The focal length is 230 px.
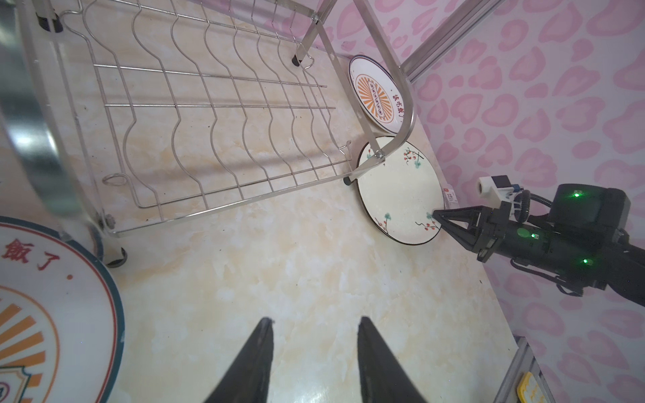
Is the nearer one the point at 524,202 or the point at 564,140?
the point at 524,202

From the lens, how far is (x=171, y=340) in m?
0.193

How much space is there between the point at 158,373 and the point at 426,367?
0.355 metres

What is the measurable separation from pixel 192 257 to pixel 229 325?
2.83 inches

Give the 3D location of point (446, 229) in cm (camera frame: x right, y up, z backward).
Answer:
(24.1, -4.8, -41.0)

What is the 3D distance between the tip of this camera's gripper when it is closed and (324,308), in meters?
0.203

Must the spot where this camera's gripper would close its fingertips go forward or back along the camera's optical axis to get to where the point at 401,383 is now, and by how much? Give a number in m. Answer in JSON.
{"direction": "back", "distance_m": 0.034}

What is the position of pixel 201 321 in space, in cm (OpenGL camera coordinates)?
(-10.5, -10.4, -20.9)

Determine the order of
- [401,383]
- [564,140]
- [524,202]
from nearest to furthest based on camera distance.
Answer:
1. [401,383]
2. [524,202]
3. [564,140]

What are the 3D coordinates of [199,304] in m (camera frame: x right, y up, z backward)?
(-0.108, -0.090, -0.213)

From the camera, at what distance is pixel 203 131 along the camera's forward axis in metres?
0.272

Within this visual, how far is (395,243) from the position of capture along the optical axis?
1.318 ft

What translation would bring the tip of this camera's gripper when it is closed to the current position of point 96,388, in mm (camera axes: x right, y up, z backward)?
(-148, -69, -60)

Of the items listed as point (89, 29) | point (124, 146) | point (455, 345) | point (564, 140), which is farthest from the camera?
point (564, 140)

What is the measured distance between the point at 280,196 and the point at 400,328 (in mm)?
260

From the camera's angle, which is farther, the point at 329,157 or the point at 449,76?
the point at 449,76

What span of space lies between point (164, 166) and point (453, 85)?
0.722 meters

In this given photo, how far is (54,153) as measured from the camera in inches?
3.35

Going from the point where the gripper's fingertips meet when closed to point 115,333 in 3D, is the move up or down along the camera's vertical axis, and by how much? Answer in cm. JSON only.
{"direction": "down", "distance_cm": 4.0}

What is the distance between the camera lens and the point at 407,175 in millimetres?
471

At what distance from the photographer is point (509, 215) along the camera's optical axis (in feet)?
1.152

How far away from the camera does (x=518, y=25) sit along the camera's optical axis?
1.677 feet

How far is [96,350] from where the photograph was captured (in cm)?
15.9

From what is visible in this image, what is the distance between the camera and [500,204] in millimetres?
367

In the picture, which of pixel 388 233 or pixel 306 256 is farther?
pixel 388 233

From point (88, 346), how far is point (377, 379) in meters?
0.206

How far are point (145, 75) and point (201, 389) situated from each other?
30.8cm
